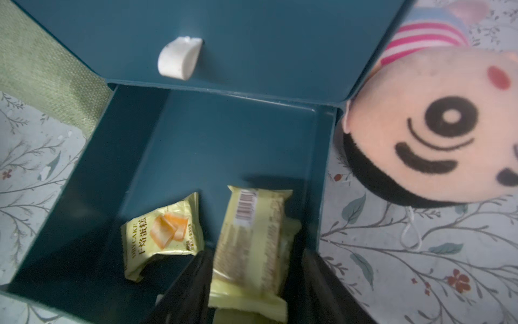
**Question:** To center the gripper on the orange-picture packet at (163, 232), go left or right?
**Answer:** Left.

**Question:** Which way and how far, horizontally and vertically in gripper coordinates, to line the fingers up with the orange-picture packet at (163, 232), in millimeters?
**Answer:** 80 millimeters left / 32 millimeters down.

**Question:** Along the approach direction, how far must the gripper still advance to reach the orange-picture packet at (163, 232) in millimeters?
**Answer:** ~47 millimeters.

